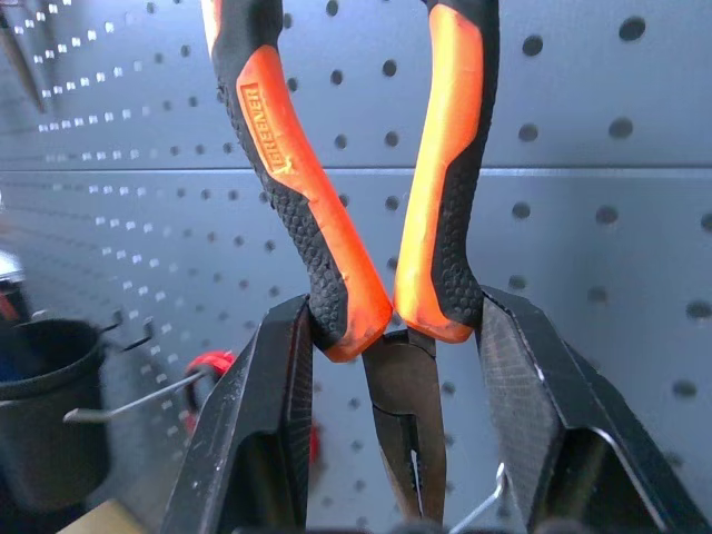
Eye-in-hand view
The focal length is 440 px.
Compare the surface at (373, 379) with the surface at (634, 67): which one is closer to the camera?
Going with the surface at (373, 379).
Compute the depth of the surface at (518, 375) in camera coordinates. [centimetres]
Around 7.2 cm.
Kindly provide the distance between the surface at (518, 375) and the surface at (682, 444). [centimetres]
Roughly 12.7 cm in a straight line.
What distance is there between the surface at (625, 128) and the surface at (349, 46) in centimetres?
Around 10.9 cm, point to point.
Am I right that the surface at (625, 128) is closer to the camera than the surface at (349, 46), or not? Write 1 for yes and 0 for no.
1
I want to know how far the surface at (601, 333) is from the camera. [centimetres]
I'd estimate 15.5 cm.
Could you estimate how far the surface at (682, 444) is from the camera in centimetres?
I'd estimate 15.2 cm.
